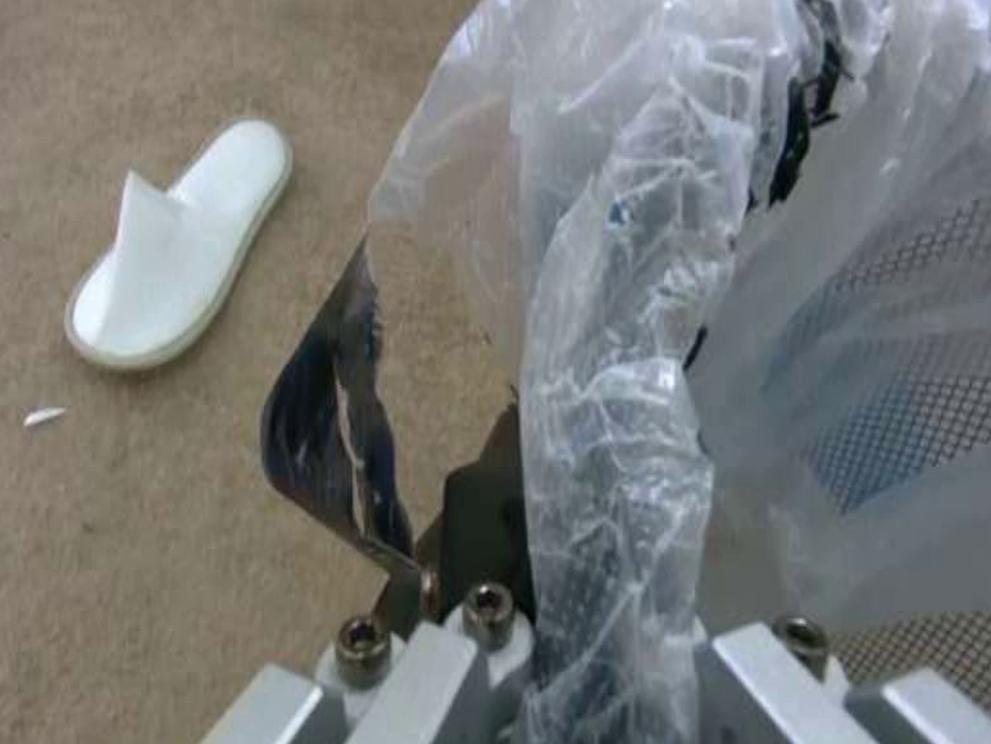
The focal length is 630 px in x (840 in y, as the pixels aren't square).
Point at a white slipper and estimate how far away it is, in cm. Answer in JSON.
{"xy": [157, 287], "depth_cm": 51.2}
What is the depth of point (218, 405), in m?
0.512
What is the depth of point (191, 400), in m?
0.510
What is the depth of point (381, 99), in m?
0.729
